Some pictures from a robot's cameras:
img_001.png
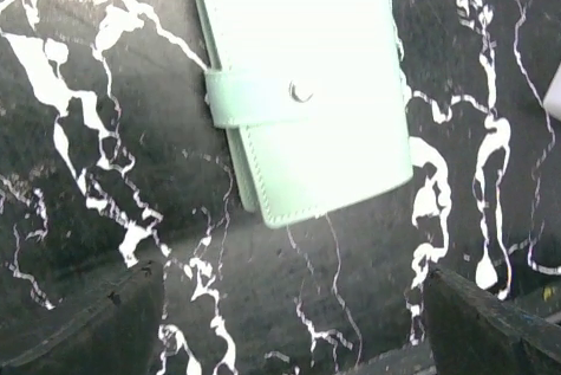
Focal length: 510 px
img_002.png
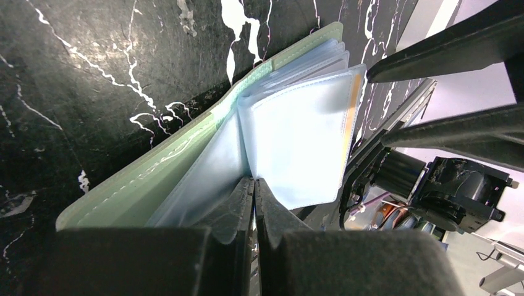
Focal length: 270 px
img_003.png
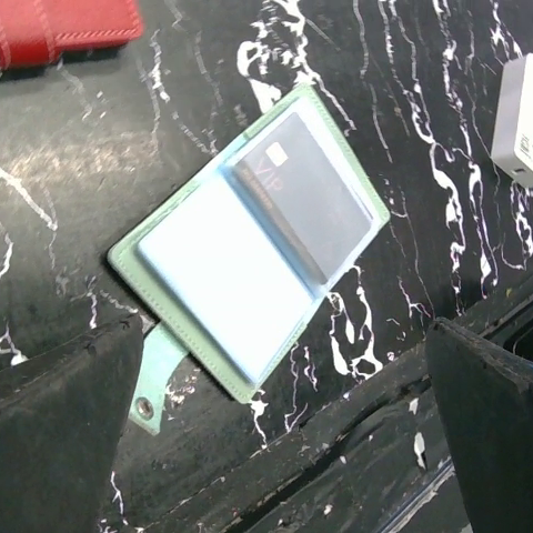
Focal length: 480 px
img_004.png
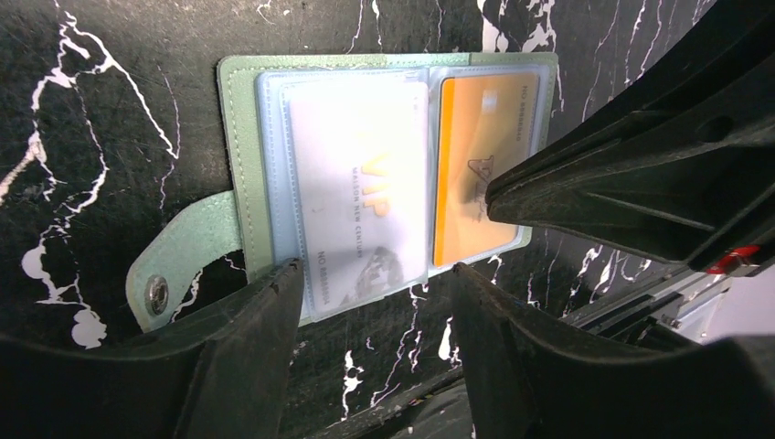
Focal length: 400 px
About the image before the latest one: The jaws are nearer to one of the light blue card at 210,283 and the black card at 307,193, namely the light blue card.
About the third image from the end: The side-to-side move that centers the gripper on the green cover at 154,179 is 0.033 m left.
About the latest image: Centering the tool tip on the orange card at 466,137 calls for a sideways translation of 0.040 m right.
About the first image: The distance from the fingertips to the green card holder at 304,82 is 0.083 m.
